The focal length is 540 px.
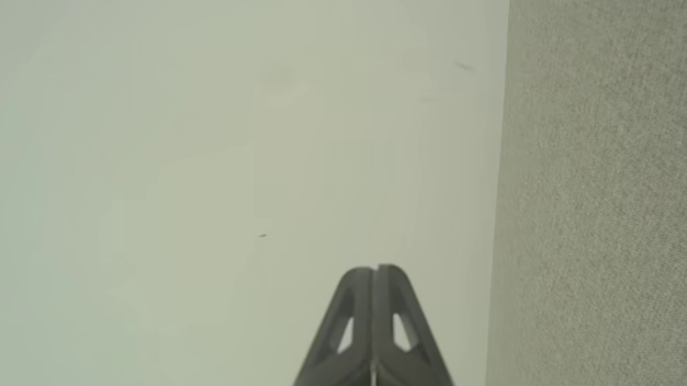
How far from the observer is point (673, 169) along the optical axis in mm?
178

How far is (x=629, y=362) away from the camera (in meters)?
0.203

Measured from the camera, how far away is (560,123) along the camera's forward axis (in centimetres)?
28.6

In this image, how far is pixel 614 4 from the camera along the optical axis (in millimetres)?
225

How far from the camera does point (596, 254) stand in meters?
0.236

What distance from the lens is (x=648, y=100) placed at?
0.195 metres

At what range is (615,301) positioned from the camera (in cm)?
21.8

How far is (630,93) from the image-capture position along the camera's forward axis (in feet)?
0.685

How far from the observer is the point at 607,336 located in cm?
22.3

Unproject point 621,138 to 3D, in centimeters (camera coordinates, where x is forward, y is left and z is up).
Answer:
(21.5, -11.4, 2.3)

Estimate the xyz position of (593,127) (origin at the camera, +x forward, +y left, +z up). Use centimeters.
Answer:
(24.1, -11.3, 3.0)
